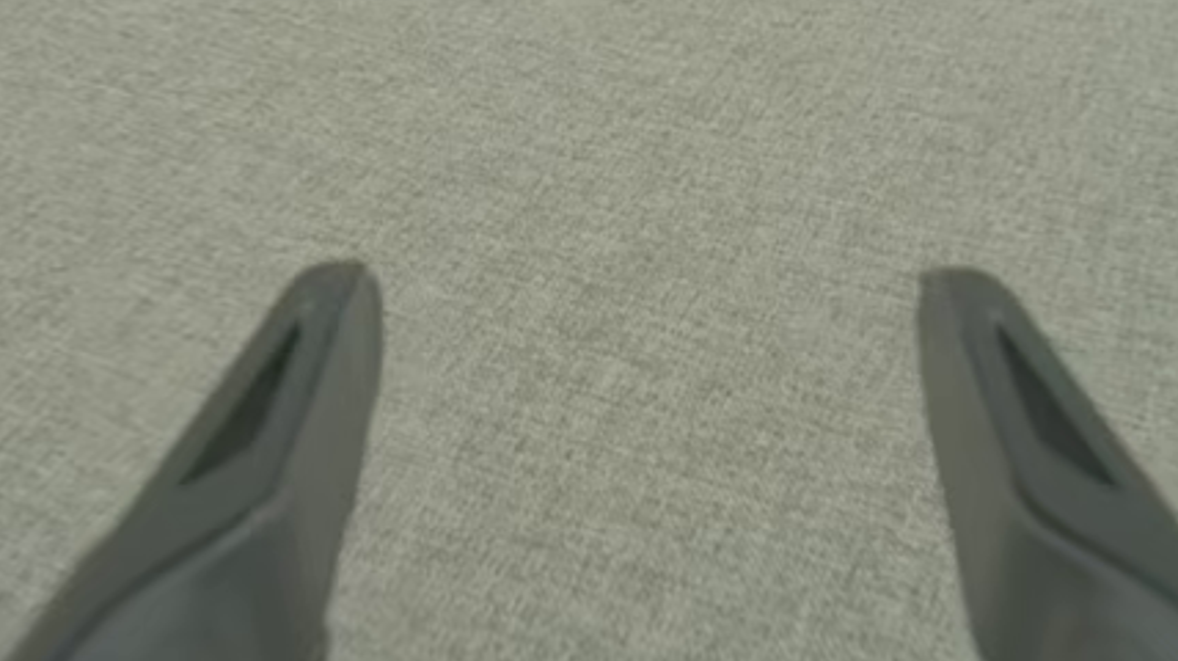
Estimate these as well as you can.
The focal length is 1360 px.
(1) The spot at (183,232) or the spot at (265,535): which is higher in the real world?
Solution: the spot at (265,535)
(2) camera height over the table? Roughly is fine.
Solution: 6 in
